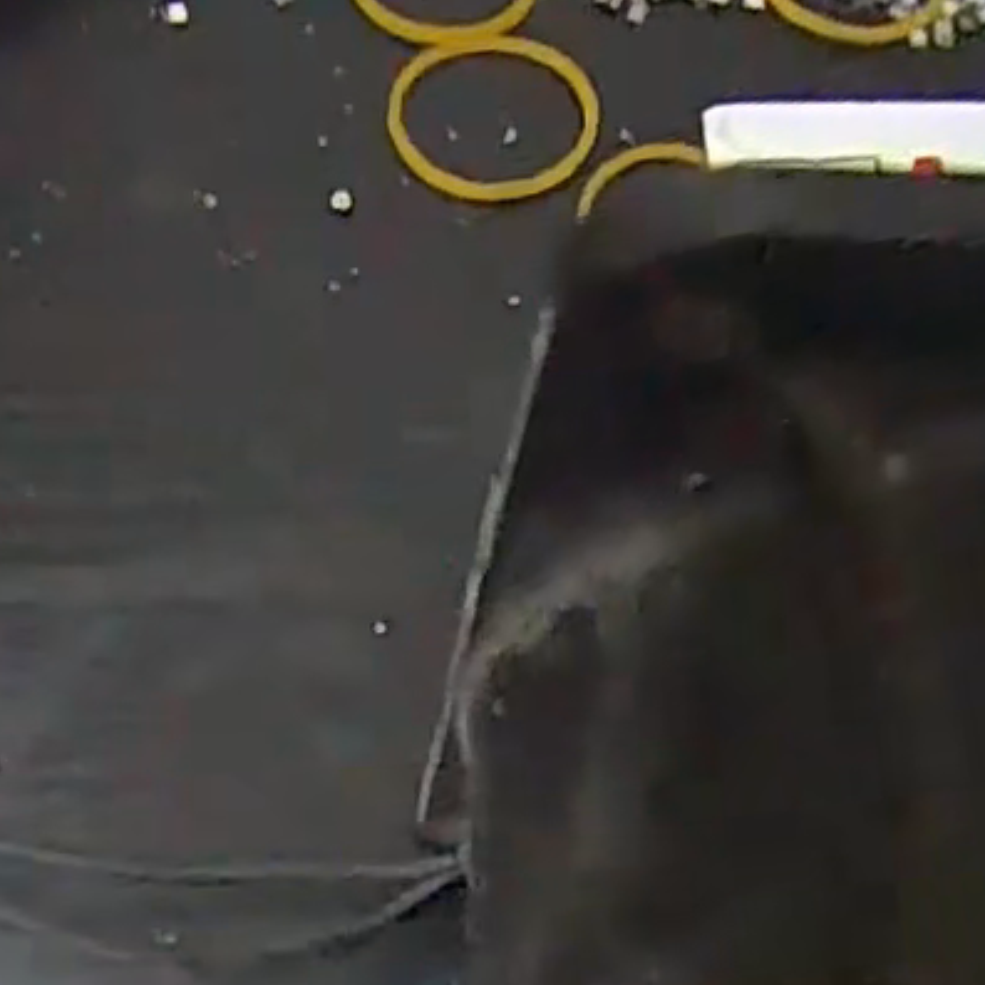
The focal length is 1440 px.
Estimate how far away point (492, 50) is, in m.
0.208
